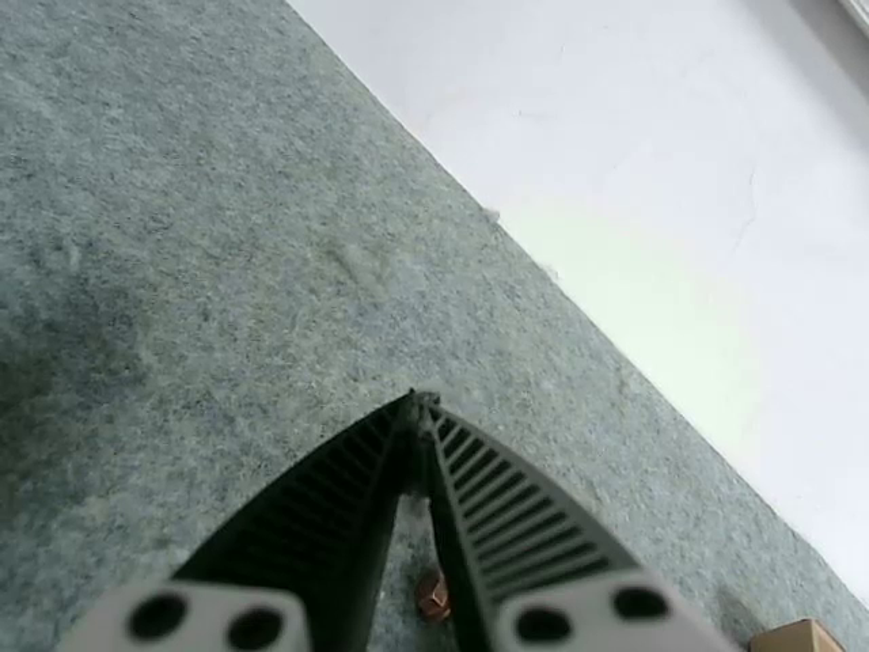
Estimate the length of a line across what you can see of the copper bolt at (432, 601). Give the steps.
Actual size ≈ 1.9 cm
Edges: (427, 571), (436, 621)
Size in the image = √((436 - 427)² + (621 - 571)²) = 51 px
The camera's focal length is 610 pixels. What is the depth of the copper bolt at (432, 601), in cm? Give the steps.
Distance from the camera = focal length · actual size / size in the image = 610 · 1.9 / 51 = 22.7 cm
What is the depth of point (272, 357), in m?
0.248
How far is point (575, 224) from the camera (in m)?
0.442
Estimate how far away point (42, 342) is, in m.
0.192
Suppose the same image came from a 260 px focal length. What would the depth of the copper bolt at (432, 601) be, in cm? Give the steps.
Distance from the camera = focal length · actual size / size in the image = 260 · 1.9 / 51 = 9.7 cm
